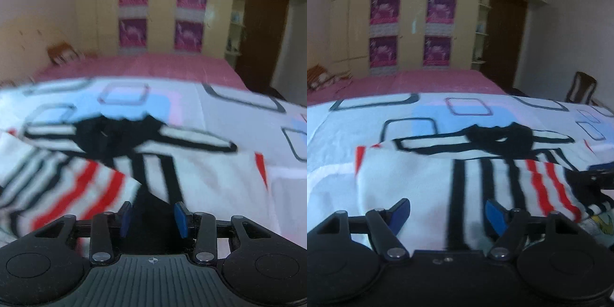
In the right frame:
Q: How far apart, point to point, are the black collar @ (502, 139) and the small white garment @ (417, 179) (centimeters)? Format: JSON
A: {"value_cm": 18.6}
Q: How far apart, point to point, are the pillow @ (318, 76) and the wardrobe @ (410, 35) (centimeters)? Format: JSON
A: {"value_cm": 131.8}
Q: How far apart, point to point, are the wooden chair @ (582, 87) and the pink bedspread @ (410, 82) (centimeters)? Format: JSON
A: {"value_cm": 225.4}
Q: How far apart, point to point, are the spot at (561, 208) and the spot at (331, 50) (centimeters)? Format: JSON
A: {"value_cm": 273.9}
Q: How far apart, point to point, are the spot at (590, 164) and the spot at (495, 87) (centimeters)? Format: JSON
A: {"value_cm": 136.7}
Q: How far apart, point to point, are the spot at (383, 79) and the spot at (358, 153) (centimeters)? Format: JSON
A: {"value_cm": 165.4}
